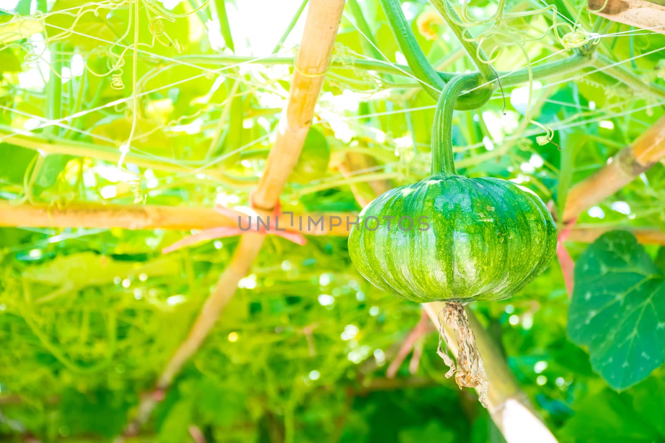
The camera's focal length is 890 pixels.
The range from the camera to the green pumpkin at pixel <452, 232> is 67.4 cm.
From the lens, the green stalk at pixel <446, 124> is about 67.7 cm away.
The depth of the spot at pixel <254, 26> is 92.7 cm.
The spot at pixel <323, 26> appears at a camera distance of 67.2 cm.
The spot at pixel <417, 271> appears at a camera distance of 68.4 cm.
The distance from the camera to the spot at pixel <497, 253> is 67.2 cm.
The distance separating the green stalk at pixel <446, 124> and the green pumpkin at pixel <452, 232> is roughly 8.3 cm.
